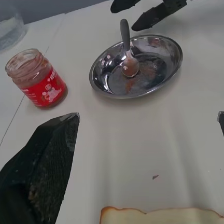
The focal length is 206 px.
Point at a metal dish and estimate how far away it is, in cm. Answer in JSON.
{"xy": [163, 73], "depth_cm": 30.2}
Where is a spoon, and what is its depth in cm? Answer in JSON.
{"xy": [126, 46], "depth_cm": 32.9}
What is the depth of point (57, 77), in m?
0.320
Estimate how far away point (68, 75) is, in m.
0.379
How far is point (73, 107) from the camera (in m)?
0.319
